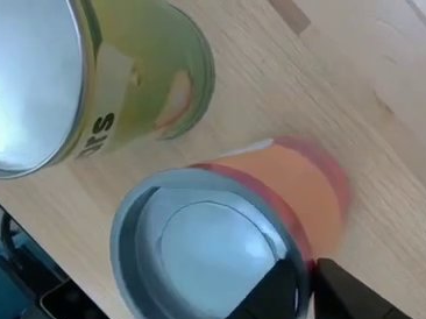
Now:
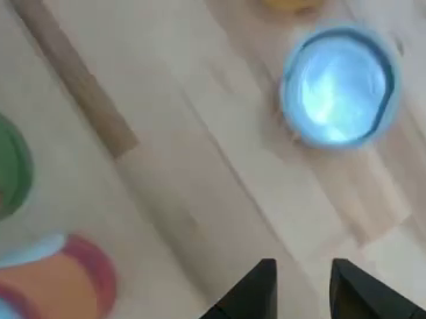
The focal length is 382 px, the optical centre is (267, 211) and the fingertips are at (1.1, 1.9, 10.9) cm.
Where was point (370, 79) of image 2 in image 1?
out of view
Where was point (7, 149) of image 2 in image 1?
[189, 32]
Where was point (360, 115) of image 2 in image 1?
out of view
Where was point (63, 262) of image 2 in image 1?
[283, 152]
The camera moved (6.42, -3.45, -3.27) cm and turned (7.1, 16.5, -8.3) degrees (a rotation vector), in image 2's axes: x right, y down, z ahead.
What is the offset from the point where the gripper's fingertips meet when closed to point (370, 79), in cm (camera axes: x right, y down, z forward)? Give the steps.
Match in image 1: out of view, so can't triangulate
Estimated depth ≈ 20.5 cm
Right of the camera = (x - centre x) * depth / focal length = (370 - 267) * 20.5 / 382 = 5.5 cm
Down from the camera = (y - centre y) * depth / focal length = (79 - 211) * 20.5 / 382 = -7.1 cm
From the fingertips = (right, down, depth) - fingertips = (5.5, -7.1, 20.5) - (1.1, 1.9, 10.9) = (4.4, -9.0, 9.6) cm
Between the fingers? no
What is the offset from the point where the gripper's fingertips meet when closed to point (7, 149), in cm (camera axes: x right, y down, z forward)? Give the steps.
Match in image 1: (189, 32)
Lens distortion: small
Corrected for the turn = (189, 32) rotated by (-7.1, -16.5, 8.3) degrees = (98, 55)
Disparity in y = 55 - 149 = -94 px
Pixels from centre = 55 - 211 = -156 px
Depth = (focal length * move down - pixels from centre * move ahead) / disparity = (382 * (-3.45) - (-156) * (-3.27)) / (-94) = (-1317.9 - 510.12) / (-94) = -1828.02 / (-94) = 19.4 cm
Right of the camera = (x - centre x) * depth / focal length = (7 - 267) * 19.4 / 382 = -13.2 cm
Down from the camera = (y - centre y) * depth / focal length = (149 - 211) * 19.4 / 382 = -3.1 cm
From the fingertips = (right, down, depth) - fingertips = (-13.2, -3.1, 19.4) - (1.1, 1.9, 10.9) = (-14.3, -5.0, 8.5) cm
Between the fingers? no
